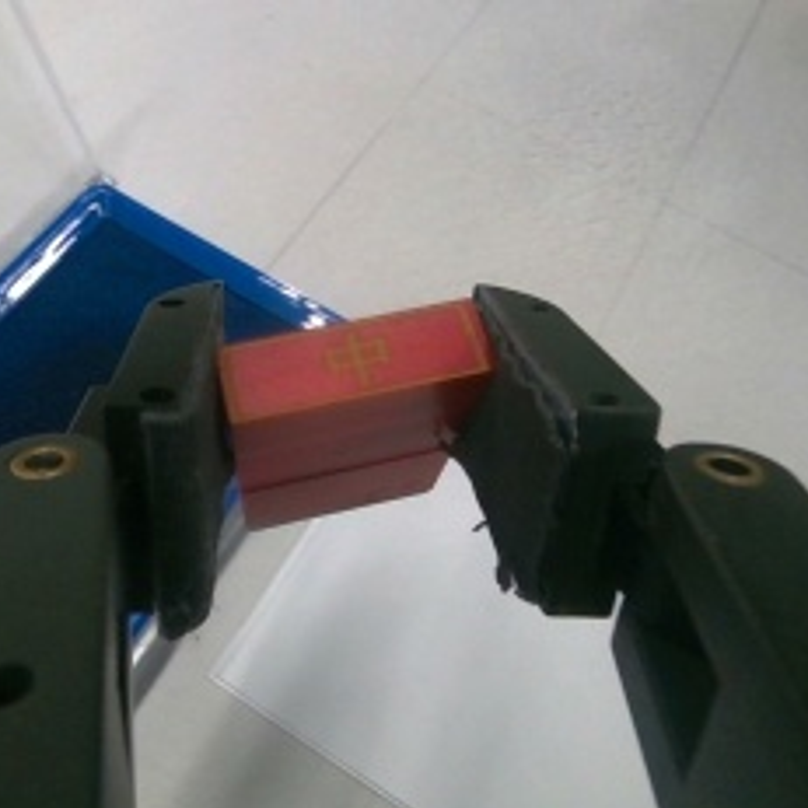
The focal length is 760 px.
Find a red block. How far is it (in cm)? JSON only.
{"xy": [351, 393], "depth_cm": 8.0}
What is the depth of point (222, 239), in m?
0.22
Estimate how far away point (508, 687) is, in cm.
17.1
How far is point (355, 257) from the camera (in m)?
0.22
